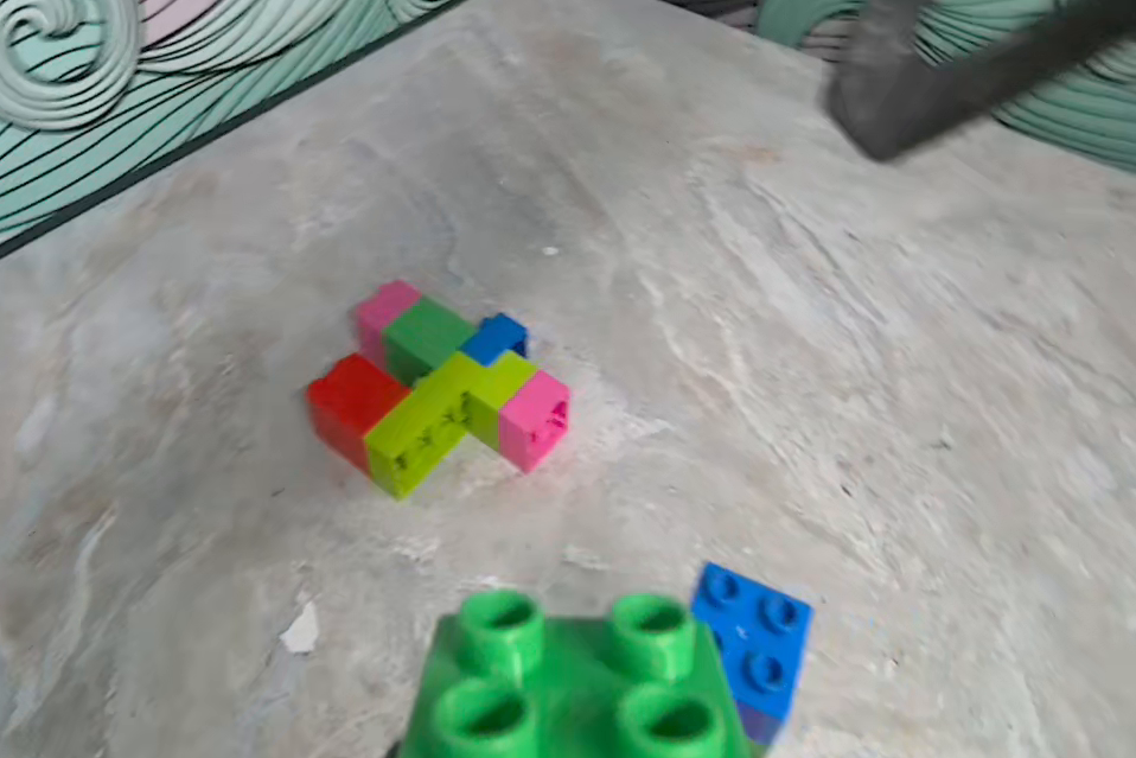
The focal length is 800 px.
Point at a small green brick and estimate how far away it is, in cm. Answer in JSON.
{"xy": [420, 430], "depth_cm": 36.3}
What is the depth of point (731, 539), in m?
0.36
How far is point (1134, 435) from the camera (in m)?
0.41
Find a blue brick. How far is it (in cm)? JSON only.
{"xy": [759, 622], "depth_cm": 23.5}
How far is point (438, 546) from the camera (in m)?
0.36
